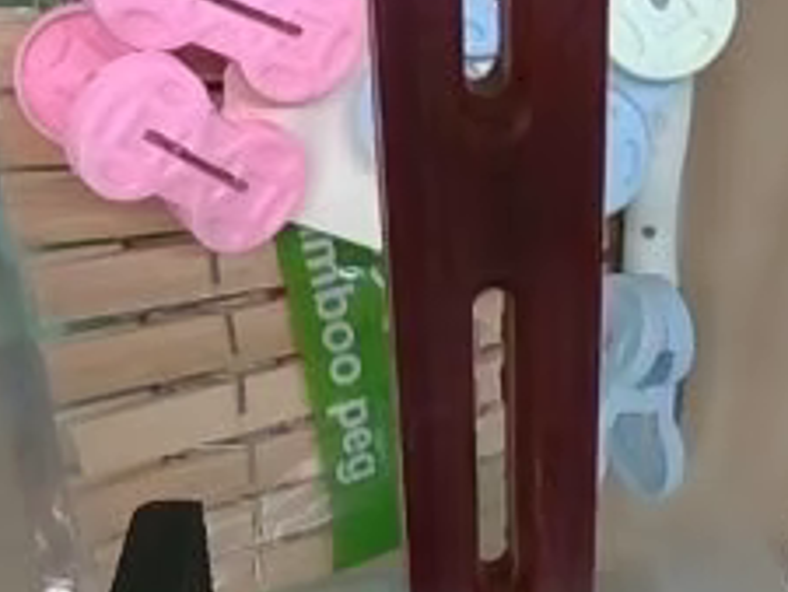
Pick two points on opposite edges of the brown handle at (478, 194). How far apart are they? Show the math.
True size ≈ 1.8 cm
Endpoints: (386, 194), (600, 194)
Size in pixels = 600 - 386 = 214 px
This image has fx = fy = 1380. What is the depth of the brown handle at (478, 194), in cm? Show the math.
Distance from the camera = focal length · true size / size in pixels = 1380 · 1.8 / 214 = 11.6 cm
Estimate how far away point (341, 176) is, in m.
0.256
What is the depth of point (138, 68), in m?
0.215
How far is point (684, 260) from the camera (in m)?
0.321
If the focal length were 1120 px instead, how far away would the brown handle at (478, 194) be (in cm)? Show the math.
Distance from the camera = focal length · true size / size in pixels = 1120 · 1.8 / 214 = 9.4 cm
